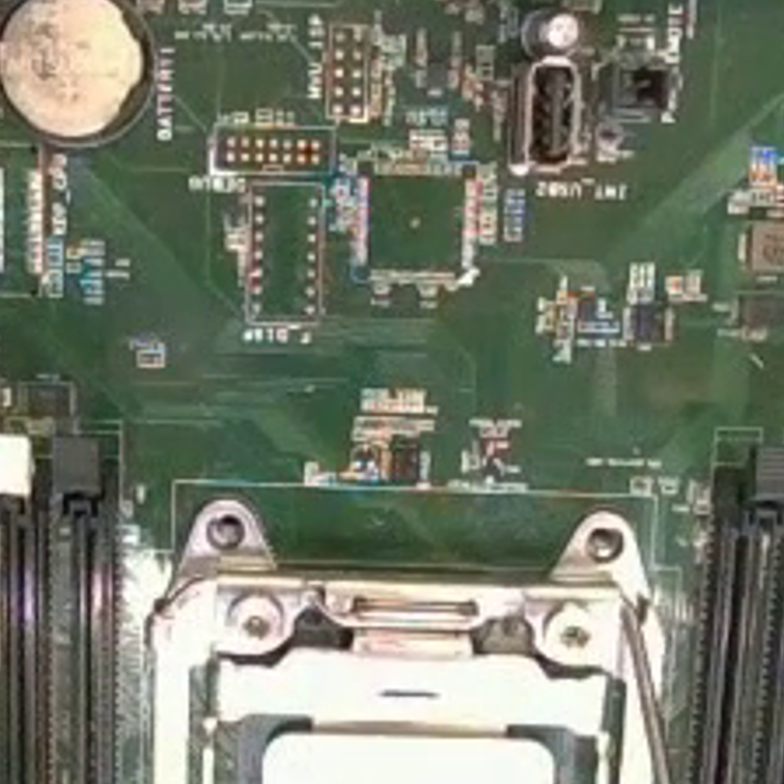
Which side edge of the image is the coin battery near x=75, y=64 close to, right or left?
left

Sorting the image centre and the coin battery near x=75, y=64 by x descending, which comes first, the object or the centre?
the centre

